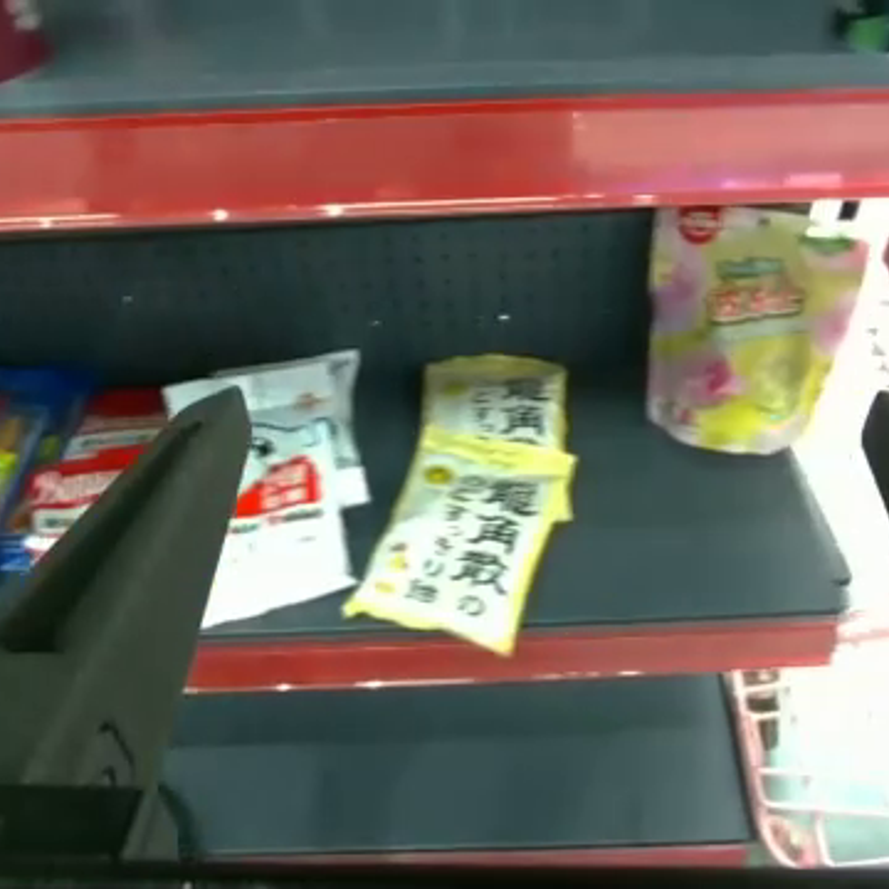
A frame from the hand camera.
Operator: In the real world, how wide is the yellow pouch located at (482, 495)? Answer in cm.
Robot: 12.3 cm
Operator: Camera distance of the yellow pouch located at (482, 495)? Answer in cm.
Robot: 67.5 cm
